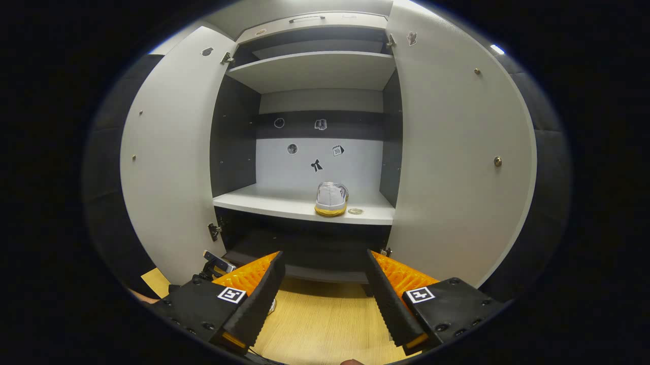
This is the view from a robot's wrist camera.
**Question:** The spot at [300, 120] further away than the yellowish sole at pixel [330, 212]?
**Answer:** Yep

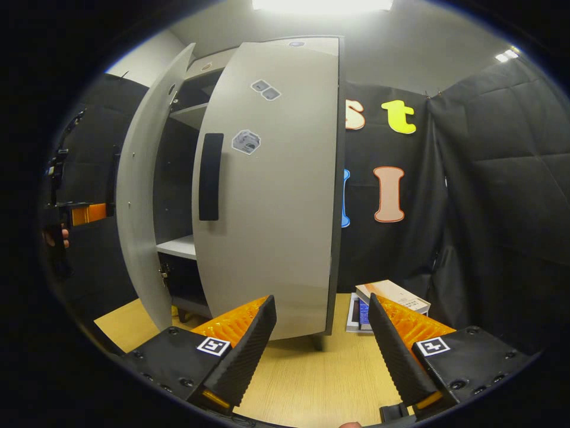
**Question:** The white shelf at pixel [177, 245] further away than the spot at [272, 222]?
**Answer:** Yep

